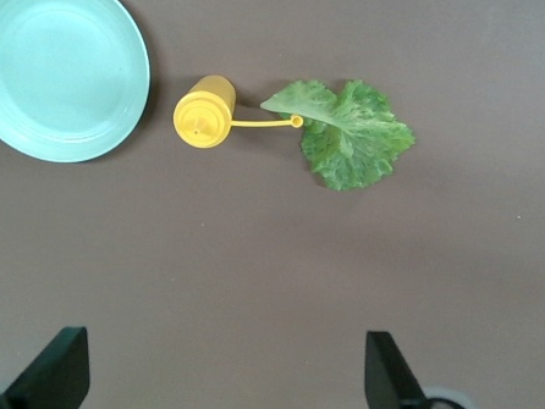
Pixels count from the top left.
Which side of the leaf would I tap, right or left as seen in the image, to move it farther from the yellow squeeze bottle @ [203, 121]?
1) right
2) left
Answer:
2
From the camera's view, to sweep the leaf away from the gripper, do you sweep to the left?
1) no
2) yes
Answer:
1
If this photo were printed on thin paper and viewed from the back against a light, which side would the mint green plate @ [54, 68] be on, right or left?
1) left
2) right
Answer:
2
